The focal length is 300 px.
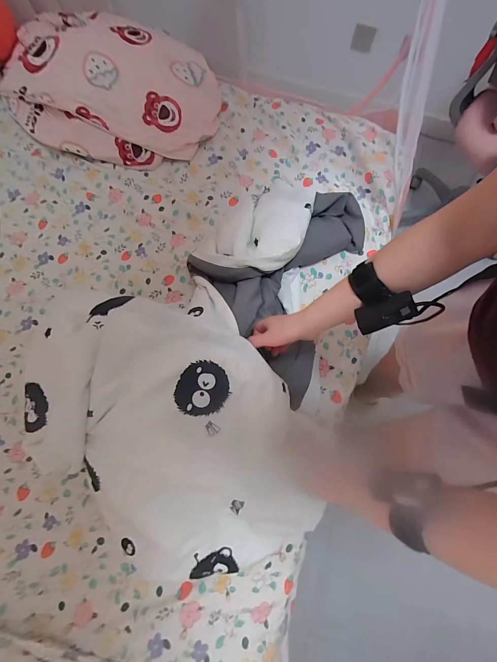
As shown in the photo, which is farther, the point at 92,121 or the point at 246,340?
the point at 92,121

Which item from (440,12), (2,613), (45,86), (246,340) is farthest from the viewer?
(45,86)

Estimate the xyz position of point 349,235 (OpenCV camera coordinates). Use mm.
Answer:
(250, -237, 730)

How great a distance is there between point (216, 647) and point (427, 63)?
4.048ft

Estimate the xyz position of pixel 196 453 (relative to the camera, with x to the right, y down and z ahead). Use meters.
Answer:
(-0.080, 0.190, 0.481)

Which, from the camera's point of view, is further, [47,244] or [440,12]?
[47,244]

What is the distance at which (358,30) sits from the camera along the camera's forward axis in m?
1.27

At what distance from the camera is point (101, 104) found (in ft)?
2.51

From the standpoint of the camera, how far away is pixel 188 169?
84.3cm

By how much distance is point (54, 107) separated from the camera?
786 millimetres

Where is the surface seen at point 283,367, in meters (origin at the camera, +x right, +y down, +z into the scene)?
(0.066, 0.067, 0.567)

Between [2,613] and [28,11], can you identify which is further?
[28,11]

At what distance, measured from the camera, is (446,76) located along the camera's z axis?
0.94 metres

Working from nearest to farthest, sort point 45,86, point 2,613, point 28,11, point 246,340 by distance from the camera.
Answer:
point 246,340
point 2,613
point 45,86
point 28,11

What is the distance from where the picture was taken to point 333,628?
110.4cm

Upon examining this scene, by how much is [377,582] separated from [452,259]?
140.6 centimetres

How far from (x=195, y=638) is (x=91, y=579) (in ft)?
0.75

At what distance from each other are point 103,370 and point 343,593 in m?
1.32

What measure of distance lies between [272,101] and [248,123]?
0.370ft

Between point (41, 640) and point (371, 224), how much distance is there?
44.28 inches

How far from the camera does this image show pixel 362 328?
1.238 feet

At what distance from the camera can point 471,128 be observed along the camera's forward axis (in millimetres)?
888

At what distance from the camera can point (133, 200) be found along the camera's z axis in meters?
0.82
